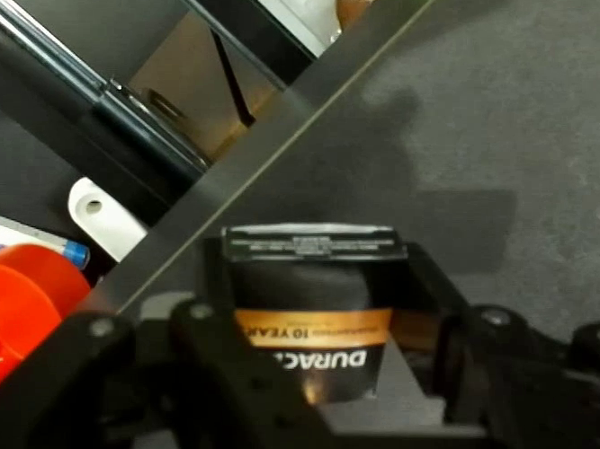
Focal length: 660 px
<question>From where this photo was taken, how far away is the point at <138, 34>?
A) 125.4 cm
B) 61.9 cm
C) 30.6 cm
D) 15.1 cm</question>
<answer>C</answer>
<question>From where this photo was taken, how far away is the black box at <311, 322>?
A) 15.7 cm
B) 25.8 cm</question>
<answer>A</answer>
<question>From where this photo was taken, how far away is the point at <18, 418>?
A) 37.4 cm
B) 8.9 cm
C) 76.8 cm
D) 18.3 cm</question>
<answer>B</answer>
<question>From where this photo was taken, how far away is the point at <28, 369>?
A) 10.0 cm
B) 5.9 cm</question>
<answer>A</answer>
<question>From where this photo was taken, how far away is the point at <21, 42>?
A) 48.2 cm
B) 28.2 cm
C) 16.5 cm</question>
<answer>B</answer>
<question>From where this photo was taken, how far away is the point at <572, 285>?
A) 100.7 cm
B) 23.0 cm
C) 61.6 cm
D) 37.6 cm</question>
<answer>B</answer>
